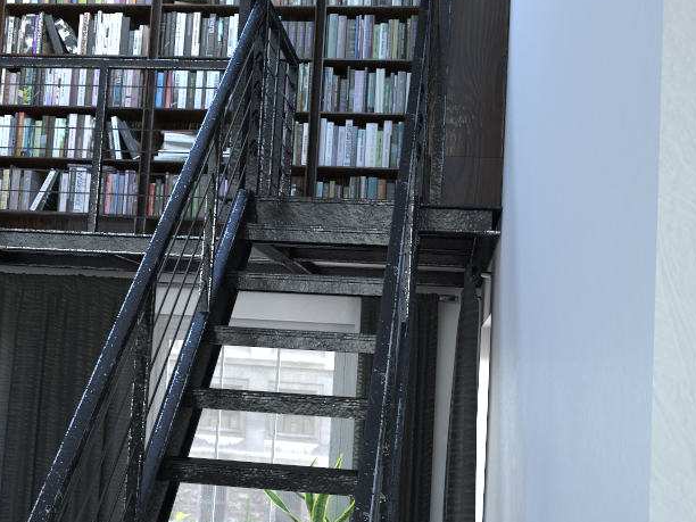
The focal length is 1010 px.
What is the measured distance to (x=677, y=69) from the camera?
779mm

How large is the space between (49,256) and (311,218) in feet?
8.90

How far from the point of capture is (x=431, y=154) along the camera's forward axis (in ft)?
11.1

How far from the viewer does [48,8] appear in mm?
5544

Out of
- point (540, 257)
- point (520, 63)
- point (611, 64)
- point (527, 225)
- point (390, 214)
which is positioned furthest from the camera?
point (390, 214)

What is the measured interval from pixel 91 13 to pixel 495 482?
381 centimetres

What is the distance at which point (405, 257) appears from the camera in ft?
9.16

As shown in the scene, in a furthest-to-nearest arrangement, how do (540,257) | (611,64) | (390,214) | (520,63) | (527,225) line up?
(390,214) → (520,63) → (527,225) → (540,257) → (611,64)

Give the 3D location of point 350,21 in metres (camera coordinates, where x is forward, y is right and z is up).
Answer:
(5.33, 0.01, 1.26)

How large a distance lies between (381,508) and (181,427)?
0.69 m

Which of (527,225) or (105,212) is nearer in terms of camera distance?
(527,225)

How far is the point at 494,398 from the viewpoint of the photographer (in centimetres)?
328

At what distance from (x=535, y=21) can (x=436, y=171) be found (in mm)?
1189

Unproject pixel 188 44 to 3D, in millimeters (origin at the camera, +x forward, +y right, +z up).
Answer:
(5414, -863, 1166)

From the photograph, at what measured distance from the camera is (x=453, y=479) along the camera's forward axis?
369cm

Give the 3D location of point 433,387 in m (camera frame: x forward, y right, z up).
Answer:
(5.27, 0.45, -0.66)

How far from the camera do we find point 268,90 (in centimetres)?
406

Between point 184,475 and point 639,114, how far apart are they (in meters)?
1.84

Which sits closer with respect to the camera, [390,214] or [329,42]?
[390,214]

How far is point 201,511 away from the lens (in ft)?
18.1

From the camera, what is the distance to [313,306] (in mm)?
5444

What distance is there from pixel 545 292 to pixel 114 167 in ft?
13.5

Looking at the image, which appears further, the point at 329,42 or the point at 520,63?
the point at 329,42
